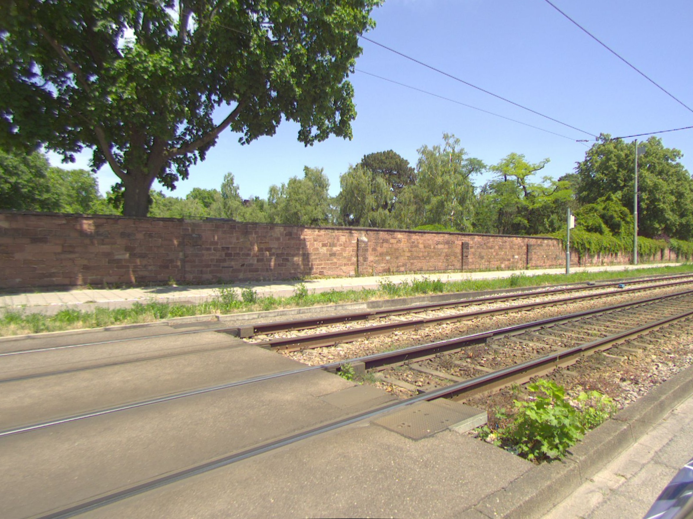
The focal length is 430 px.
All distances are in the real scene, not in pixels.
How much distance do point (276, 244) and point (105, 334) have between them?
30.2 feet

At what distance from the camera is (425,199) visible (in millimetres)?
47545

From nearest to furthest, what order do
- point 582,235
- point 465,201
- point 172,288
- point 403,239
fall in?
point 172,288
point 403,239
point 582,235
point 465,201

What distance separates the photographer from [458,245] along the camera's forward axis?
74.3ft

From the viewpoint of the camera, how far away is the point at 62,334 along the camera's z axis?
6645mm

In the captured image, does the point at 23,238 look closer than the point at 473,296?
Yes

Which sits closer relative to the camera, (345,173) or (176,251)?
(176,251)

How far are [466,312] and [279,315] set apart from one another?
13.4ft

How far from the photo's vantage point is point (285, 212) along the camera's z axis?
72.4m

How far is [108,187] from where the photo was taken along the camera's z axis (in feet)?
57.6

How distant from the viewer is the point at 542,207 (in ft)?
186

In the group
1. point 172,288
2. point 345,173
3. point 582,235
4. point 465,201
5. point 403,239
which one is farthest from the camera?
point 345,173

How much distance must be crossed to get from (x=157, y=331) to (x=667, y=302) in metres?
13.9

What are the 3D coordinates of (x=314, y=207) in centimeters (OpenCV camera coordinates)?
(-540, -859, 7335)

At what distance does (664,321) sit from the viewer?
8639 millimetres

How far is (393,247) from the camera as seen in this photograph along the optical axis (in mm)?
19634

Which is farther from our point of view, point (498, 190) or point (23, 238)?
point (498, 190)

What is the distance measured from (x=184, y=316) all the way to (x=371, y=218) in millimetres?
46910

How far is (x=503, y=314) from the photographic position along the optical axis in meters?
10.1

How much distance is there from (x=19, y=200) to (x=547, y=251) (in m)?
50.5

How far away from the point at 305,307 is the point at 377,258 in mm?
9690

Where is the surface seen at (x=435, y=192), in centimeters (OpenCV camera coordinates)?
(999, -717, 4774)

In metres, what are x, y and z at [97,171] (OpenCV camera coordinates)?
(-8.24, -2.82, 14.35)
